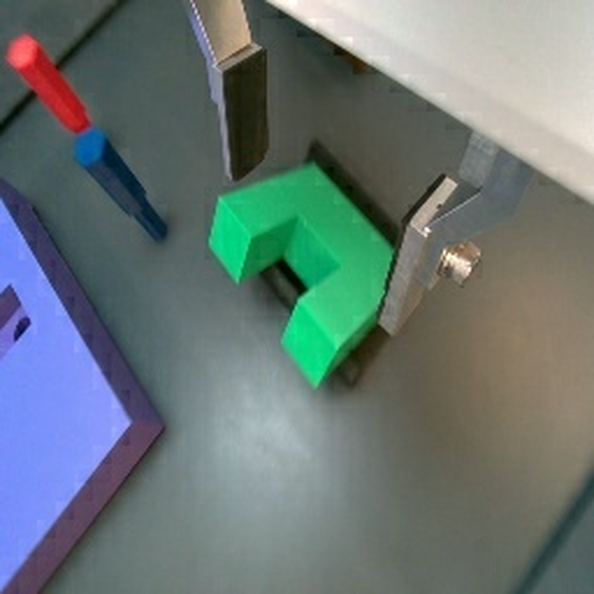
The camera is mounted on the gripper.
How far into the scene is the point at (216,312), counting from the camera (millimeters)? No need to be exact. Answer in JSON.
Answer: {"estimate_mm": 306}
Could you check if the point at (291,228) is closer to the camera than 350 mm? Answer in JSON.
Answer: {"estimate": true}
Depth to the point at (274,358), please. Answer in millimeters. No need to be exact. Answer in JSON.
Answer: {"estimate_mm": 292}
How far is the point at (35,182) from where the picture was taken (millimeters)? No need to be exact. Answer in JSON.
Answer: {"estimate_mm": 360}
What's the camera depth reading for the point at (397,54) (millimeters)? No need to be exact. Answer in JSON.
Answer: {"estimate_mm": 71}
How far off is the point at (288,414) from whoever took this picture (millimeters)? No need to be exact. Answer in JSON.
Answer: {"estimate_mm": 281}
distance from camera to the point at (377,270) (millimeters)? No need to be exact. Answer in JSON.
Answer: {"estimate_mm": 245}
